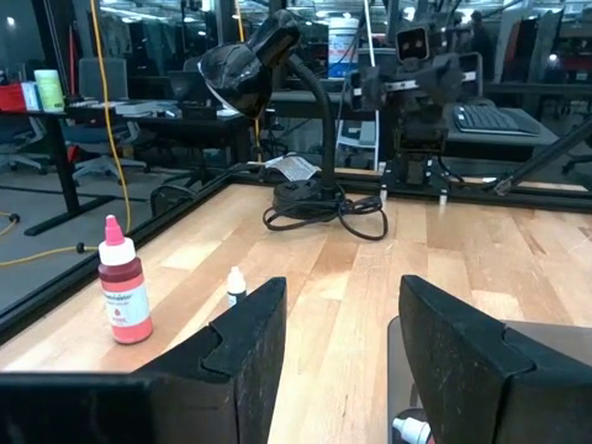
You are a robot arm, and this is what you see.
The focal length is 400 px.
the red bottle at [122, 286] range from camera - 34.8 centimetres.
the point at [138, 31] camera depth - 371.3 centimetres.
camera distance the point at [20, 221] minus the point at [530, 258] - 230.3 centimetres.
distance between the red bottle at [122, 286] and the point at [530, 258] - 49.7 centimetres.
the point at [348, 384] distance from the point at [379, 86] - 40.3 centimetres.
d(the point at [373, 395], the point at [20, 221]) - 320.0 centimetres.
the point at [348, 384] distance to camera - 32.3 centimetres.
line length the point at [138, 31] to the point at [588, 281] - 413.5 centimetres.
